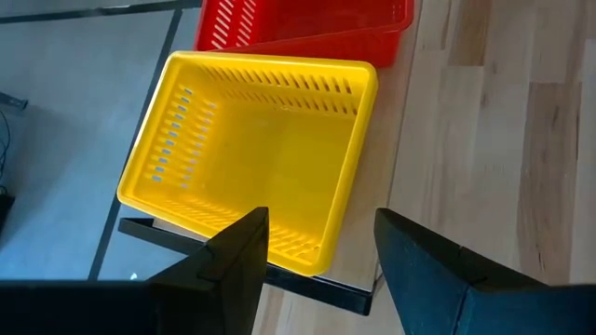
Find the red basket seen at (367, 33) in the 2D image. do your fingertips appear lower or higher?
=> Lower.
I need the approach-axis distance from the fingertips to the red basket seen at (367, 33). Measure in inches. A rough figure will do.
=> 5 in.
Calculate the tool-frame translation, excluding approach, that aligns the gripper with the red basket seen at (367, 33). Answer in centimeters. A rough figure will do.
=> Right 4 cm, up 7 cm.
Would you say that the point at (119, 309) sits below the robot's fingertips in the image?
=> Yes.
